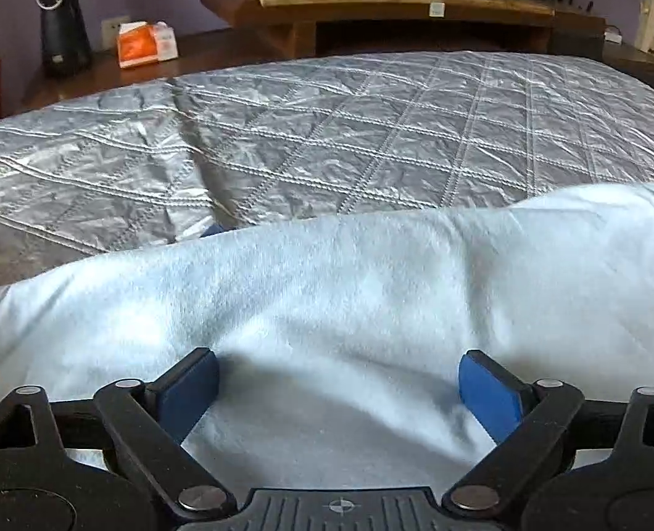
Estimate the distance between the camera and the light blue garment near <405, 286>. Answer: 0.140 metres
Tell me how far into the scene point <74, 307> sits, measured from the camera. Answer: 0.130 metres
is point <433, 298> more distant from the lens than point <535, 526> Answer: yes
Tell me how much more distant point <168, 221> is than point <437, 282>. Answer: 0.046 metres
